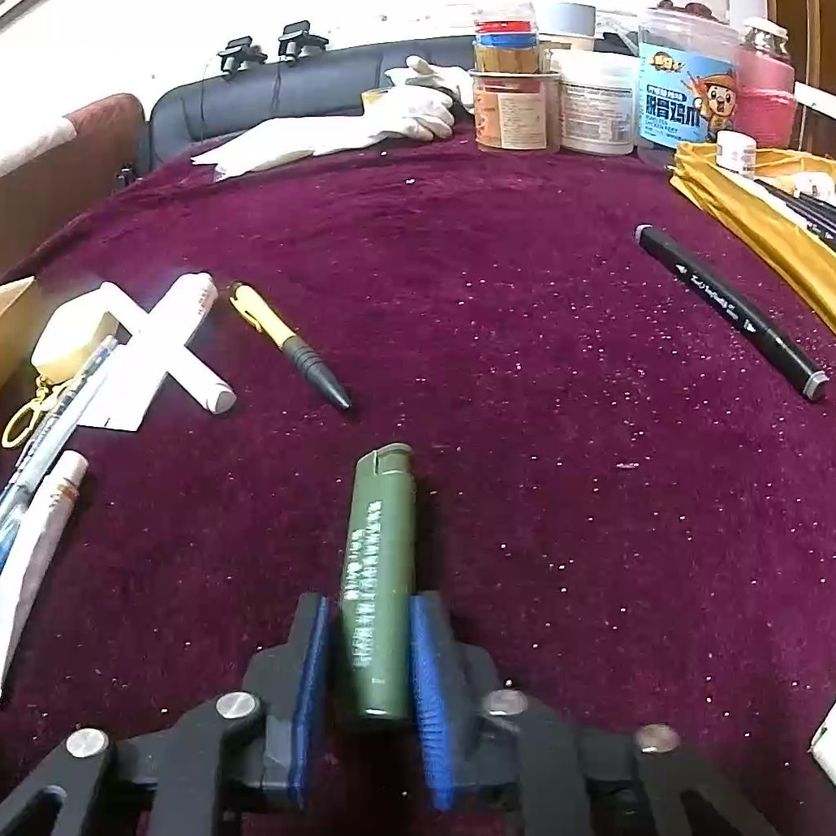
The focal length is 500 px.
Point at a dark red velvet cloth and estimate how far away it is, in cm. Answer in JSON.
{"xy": [535, 417], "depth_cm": 16.8}
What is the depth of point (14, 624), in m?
0.136
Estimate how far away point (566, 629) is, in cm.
12.0
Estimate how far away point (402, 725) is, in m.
0.101
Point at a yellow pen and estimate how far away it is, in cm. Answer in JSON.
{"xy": [287, 340], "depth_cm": 20.6}
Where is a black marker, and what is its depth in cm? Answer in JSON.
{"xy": [730, 308], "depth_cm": 18.5}
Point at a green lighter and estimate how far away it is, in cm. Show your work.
Location: (377, 573)
Opposite edges: (340, 581), (415, 584)
Size in the image = √((415 − 340)² + (584 − 581)²) = 75 px
Real size ≈ 1.9 cm
Distance = focal length × real size / size in the image = 500 × 1.9 / 75 = 12.7 cm
